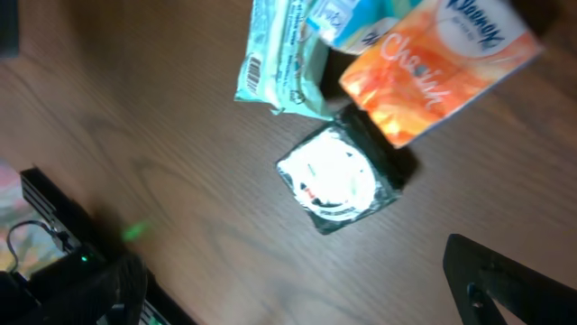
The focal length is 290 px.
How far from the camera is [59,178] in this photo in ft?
1.47

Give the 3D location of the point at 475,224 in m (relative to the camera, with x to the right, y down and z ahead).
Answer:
(0.115, 0.038, 0.175)

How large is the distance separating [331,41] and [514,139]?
0.365 ft

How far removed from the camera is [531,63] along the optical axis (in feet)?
0.46

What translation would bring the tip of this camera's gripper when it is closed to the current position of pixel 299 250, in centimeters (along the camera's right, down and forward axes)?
(1.2, 4.2, 15.6)

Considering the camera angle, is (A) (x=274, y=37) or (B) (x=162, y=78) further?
(B) (x=162, y=78)

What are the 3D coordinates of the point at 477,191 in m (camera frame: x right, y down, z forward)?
(0.112, 0.018, 0.170)

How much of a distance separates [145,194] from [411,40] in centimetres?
31.9

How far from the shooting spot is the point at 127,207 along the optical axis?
37.3cm

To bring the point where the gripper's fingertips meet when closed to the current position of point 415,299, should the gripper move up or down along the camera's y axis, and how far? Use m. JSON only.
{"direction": "down", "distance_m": 0.065}

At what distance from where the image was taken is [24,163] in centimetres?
50.1

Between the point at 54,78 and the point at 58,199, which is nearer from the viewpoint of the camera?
the point at 54,78

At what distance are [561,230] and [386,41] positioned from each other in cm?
13.8

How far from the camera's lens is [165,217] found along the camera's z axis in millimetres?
336

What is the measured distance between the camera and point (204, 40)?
0.761 feet

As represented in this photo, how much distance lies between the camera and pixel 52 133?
41.2cm

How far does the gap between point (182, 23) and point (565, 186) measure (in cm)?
27.5

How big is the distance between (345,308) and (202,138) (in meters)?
0.19

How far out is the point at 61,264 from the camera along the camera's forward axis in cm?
40.9

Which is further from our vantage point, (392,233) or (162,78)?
(162,78)

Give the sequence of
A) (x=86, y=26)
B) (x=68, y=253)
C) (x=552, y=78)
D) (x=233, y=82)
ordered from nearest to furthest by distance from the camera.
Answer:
1. (x=552, y=78)
2. (x=233, y=82)
3. (x=86, y=26)
4. (x=68, y=253)

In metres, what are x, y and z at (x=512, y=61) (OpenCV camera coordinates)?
(0.096, -0.042, 0.123)

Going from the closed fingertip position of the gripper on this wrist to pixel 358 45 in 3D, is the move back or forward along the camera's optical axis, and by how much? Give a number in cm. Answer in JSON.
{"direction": "forward", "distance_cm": 4.4}

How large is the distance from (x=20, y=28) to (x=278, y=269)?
0.43 meters

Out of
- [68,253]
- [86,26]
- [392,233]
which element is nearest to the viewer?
[392,233]

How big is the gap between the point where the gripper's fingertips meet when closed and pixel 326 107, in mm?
104

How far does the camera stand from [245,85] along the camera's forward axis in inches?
7.90
